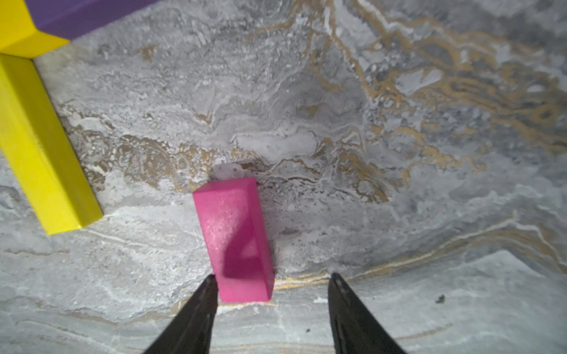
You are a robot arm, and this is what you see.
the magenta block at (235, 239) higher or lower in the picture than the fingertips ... higher
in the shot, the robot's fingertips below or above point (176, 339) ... above
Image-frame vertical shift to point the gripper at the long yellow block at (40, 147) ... up
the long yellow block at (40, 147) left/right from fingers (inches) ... left 5
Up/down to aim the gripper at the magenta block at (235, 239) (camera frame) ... up
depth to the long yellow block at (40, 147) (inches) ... 4
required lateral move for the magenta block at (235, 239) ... left
